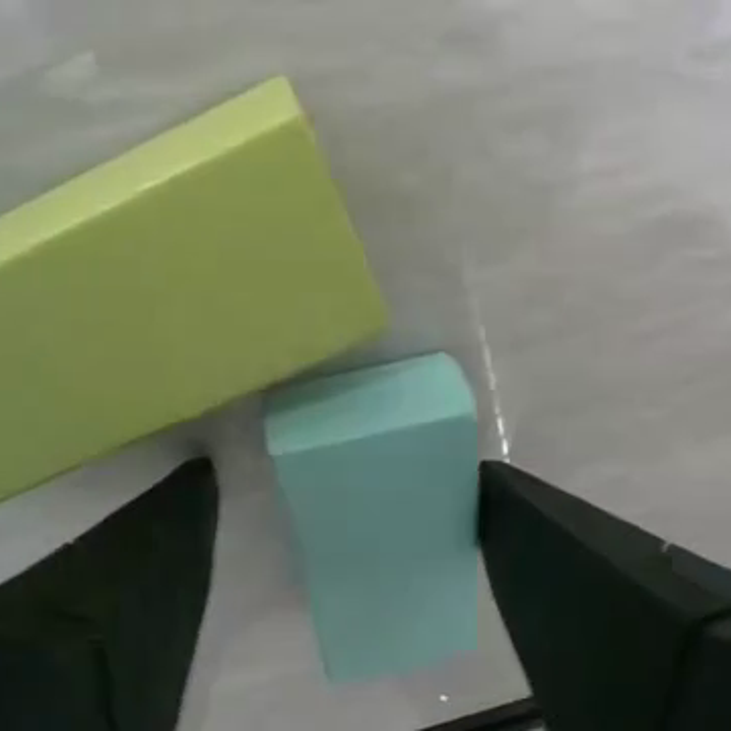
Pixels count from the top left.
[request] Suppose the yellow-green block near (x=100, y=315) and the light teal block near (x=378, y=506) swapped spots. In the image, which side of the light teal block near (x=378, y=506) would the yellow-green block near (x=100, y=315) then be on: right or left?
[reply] right
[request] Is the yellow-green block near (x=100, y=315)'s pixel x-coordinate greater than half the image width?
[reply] no
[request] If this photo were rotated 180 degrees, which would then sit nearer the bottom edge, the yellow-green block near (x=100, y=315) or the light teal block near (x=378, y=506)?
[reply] the yellow-green block
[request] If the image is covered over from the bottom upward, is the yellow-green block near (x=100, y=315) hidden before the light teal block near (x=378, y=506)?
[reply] no
